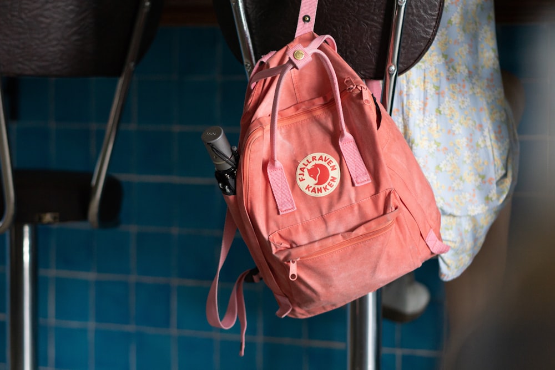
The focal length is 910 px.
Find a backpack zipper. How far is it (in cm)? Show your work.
Location: (338, 247)
Opposite edges: (289, 269), (392, 224)
Size in the image = √((392 − 289)² + (269 − 224)²) = 112 px
Physical size ≈ 15.6 cm
Distance = focal length × physical size ÷ size in the image = 910 × 15.6 ÷ 112 = 126.8 cm
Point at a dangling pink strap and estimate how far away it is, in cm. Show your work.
Location: (235, 293)
Opposite edges: (227, 211), (240, 355)
Size in the image = √((240 − 227)² + (355 − 211)²) = 145 px
Physical size ≈ 22.5 cm
Distance = focal length × physical size ÷ size in the image = 910 × 22.5 ÷ 145 = 141.2 cm
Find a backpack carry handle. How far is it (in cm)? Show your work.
Location: (344, 138)
Opposite edges: (296, 208), (301, 45)
Size in the image = √((301 − 296)² + (208 − 45)²) = 163 px
Physical size ≈ 22.8 cm
Distance = focal length × physical size ÷ size in the image = 910 × 22.8 ÷ 163 = 127.3 cm
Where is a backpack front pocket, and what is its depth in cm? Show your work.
Location: (344, 253)
Opposite edges: (286, 275), (405, 226)
Size in the image = √((405 − 286)² + (275 − 226)²) = 129 px
Physical size ≈ 18.0 cm
Distance = focal length × physical size ÷ size in the image = 910 × 18.0 ÷ 129 = 127.0 cm
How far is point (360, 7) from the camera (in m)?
1.294
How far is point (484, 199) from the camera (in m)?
1.503
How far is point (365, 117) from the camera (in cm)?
125.9
